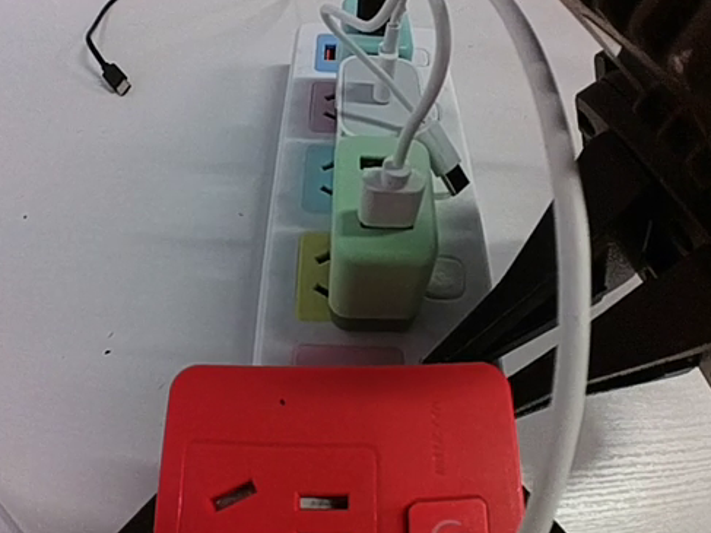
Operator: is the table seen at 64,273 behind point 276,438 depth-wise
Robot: Yes
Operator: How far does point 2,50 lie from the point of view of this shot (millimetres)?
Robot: It's about 283 mm away.
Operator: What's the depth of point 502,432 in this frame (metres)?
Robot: 0.077 m from the camera.
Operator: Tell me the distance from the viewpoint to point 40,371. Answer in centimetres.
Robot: It's about 16.8 cm away.
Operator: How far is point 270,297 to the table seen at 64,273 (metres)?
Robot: 0.104 m or so.
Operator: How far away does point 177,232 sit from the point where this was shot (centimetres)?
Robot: About 20.6 cm from the camera.
